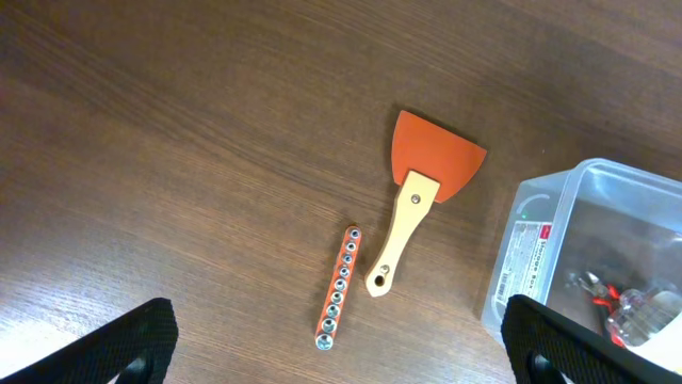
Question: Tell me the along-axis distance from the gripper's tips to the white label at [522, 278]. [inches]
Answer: Close to 6.5 inches.

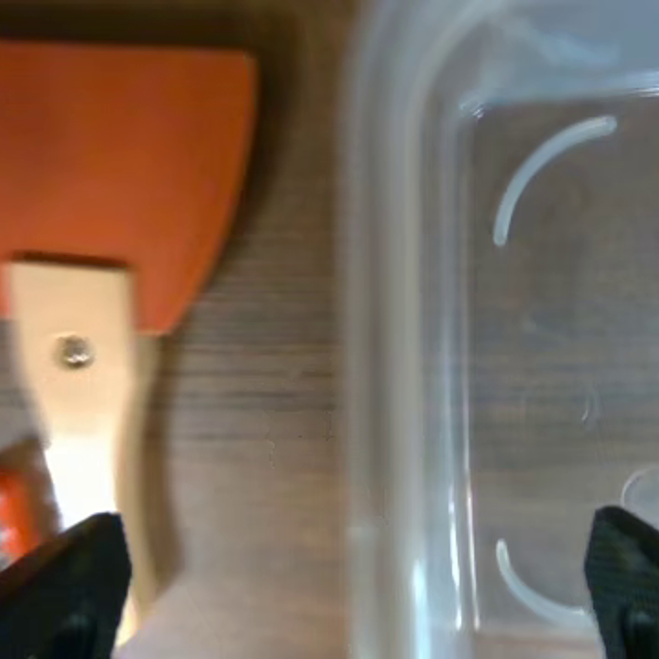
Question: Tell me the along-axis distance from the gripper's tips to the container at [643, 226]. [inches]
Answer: Close to 2.9 inches.

